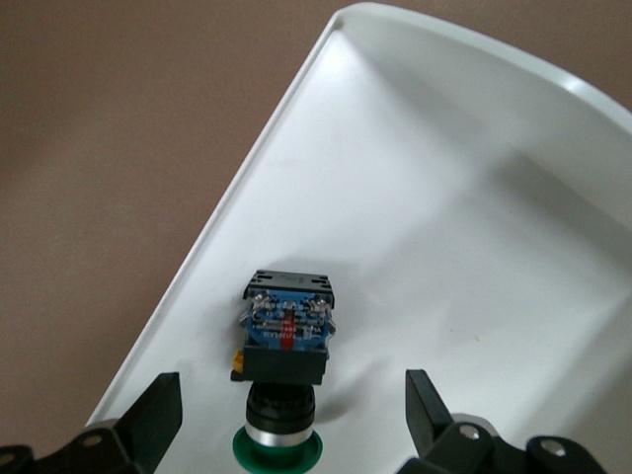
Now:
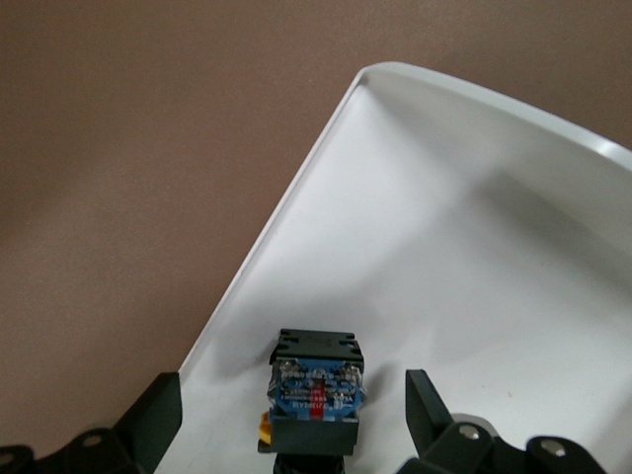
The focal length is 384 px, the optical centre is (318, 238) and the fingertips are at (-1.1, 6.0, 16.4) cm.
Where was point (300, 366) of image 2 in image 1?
[271, 297]
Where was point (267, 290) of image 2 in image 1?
[243, 233]
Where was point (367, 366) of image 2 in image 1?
[337, 304]
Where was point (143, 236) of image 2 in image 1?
[128, 191]
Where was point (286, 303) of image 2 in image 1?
[262, 245]
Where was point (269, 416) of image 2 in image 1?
[242, 347]
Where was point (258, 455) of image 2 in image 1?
[231, 383]
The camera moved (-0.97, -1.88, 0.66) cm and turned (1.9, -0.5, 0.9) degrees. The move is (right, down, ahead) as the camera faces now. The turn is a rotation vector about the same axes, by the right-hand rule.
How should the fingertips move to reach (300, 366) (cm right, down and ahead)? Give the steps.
In image 1: (271, 297)
Lens distortion: small
With the camera's turn undone = (271, 297) rotated by (-1.9, 0.5, -0.9) degrees = (275, 311)
Disparity in y = 311 - 366 = -55 px
Pixels from centre = 311 - 238 = 73 px
Depth = (focal length * move down - pixels from centre * move ahead) / disparity = (384 * (-1.88) - 73 * 0.66) / (-55) = (-721.92 - 48.18) / (-55) = -770.1 / (-55) = 14.0 cm
Right of the camera = (x - centre x) * depth / focal length = (300 - 318) * 14.0 / 384 = -0.7 cm
Down from the camera = (y - centre y) * depth / focal length = (366 - 238) * 14.0 / 384 = 4.7 cm
From the fingertips = (right, down, depth) - fingertips = (-0.7, 4.7, 14.0) - (-1.1, 6.0, 16.4) = (0.4, -1.3, -2.4) cm
Between the fingers? maybe
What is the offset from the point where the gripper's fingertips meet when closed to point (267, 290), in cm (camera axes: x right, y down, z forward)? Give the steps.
In image 1: (243, 233)
Lens distortion: small
With the camera's turn undone = (243, 233) rotated by (-1.9, 0.5, -0.9) degrees = (246, 247)
Disparity in y = 247 - 290 = -43 px
Pixels from centre = 247 - 238 = 9 px
Depth = (focal length * move down - pixels from centre * move ahead) / disparity = (384 * (-1.88) - 9 * 0.66) / (-43) = (-721.92 - 5.94) / (-43) = -727.86 / (-43) = 16.9 cm
Right of the camera = (x - centre x) * depth / focal length = (267 - 318) * 16.9 / 384 = -2.2 cm
Down from the camera = (y - centre y) * depth / focal length = (290 - 238) * 16.9 / 384 = 2.3 cm
From the fingertips = (right, down, depth) - fingertips = (-2.2, 2.3, 16.9) - (-1.1, 6.0, 16.4) = (-1.1, -3.7, 0.5) cm
Between the fingers? no
